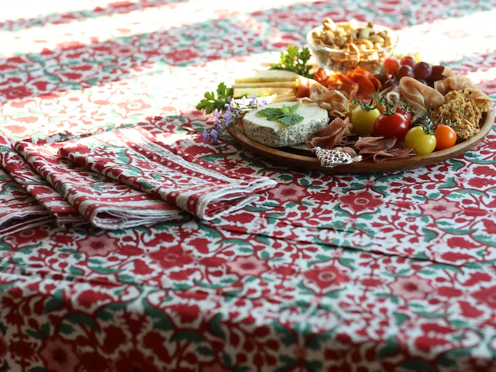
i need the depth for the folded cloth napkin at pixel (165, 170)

1.30 m

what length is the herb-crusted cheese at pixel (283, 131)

0.11 m

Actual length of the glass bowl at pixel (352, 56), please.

0.11 m

